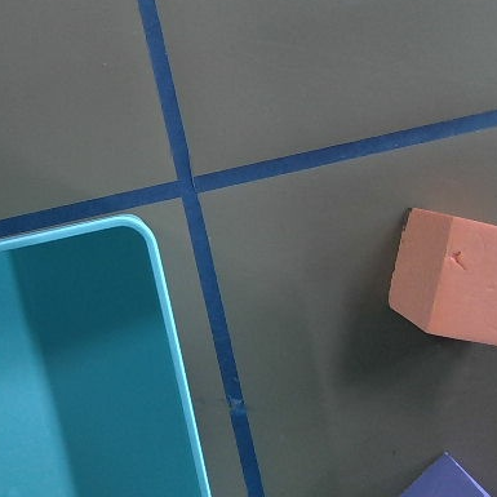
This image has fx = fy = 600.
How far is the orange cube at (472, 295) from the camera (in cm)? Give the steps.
Real size ≈ 5.9 cm
Edges: (463, 339), (488, 224)
Apparent size = √((488 − 463)² + (339 − 224)²) = 118 px
Depth = focal length × real size / apparent size = 600 × 5.9 / 118 = 30.0 cm
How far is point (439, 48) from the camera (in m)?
0.352
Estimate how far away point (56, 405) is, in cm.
35.3
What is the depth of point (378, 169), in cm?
35.5
